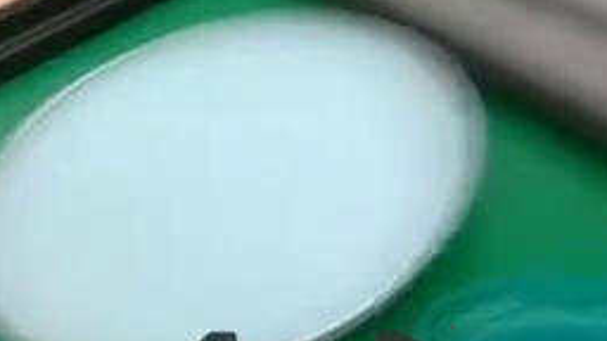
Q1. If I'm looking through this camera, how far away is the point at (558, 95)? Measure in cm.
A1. Approximately 41.4 cm

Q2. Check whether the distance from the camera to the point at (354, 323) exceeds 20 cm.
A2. Yes

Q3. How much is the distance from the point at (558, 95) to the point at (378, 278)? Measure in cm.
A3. Approximately 15.1 cm

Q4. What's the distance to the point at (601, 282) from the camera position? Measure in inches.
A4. Approximately 13.6 in

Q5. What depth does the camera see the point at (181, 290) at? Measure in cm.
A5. Approximately 35.9 cm

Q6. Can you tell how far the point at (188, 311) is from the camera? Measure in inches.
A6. Approximately 13.7 in

